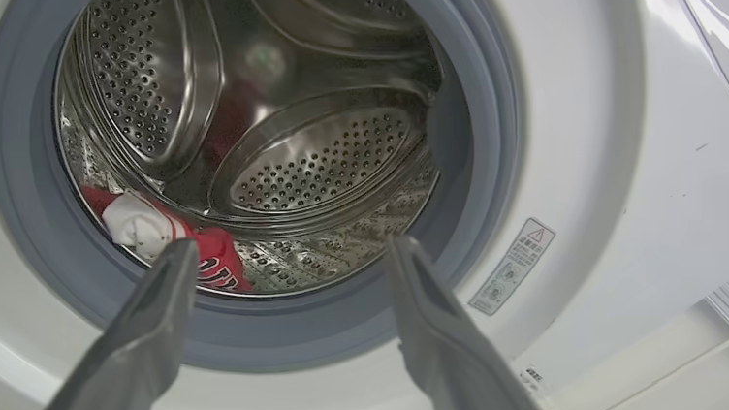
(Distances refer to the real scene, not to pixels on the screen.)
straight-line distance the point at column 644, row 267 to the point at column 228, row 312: 33 cm
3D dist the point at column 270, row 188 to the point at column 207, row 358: 40 cm
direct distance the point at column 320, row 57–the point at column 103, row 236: 39 cm
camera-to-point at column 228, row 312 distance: 42 cm
